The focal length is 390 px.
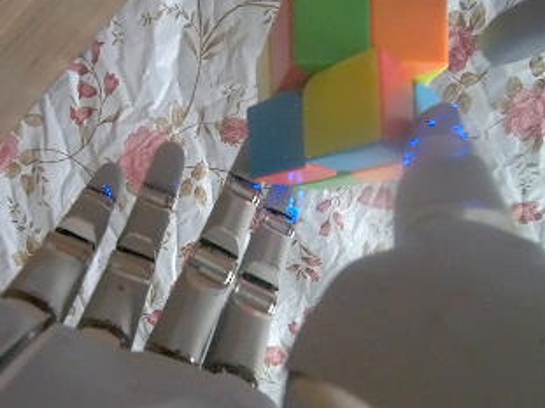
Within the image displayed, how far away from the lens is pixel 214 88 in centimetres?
49.9

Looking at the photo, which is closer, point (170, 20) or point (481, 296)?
point (481, 296)

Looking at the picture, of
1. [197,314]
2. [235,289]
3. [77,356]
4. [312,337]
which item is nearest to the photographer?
[312,337]

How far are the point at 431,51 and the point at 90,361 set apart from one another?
0.13 metres

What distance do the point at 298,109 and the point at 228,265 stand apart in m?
0.06

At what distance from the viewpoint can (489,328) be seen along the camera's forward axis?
5.3 centimetres

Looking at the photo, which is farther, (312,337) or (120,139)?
(120,139)

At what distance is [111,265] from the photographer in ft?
0.43

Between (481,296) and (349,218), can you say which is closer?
(481,296)

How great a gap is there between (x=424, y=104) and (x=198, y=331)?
97mm

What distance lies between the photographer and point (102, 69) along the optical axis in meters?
0.47

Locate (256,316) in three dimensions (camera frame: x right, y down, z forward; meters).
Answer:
(-0.006, 0.038, 0.140)

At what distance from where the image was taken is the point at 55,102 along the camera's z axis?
46.4 centimetres

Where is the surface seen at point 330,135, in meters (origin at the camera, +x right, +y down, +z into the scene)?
(0.016, -0.019, 0.131)

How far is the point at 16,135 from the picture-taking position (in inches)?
17.98

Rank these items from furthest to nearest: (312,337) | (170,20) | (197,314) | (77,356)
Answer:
1. (170,20)
2. (197,314)
3. (77,356)
4. (312,337)

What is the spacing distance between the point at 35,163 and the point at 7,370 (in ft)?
1.60

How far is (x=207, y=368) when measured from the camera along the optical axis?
0.12m

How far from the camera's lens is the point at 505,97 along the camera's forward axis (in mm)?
535

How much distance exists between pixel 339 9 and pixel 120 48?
405mm

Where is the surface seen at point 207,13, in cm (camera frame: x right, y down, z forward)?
(-8.1, -20.4, 48.7)

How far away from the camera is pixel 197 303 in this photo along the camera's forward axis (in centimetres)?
12.4

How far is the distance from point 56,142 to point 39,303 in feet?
1.43
